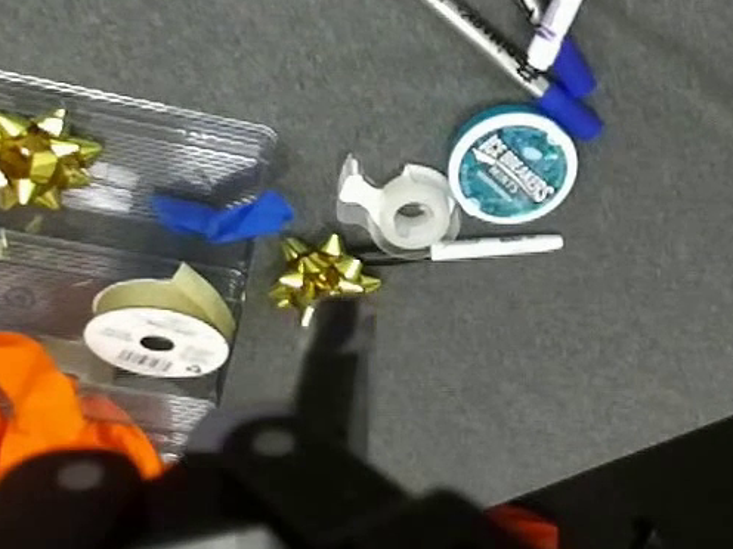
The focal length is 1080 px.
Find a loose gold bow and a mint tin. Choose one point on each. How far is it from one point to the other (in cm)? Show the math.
Loose gold bow: at (324, 273), depth ~ 68.2 cm
Mint tin: at (513, 166), depth ~ 65.1 cm
Difference in the image plane ~ 13.5 cm
Depth difference = 68.2 - 65.1 = 3.1 cm
Total distance = sqrt(difference in the image plane**2 + depth difference**2) = sqrt(13.5**2 + 3.1**2) = 13.9 cm
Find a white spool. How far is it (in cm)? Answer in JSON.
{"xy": [160, 340], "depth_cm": 62.7}
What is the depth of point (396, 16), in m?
0.608
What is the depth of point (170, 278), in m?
0.619
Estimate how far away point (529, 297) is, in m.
0.735
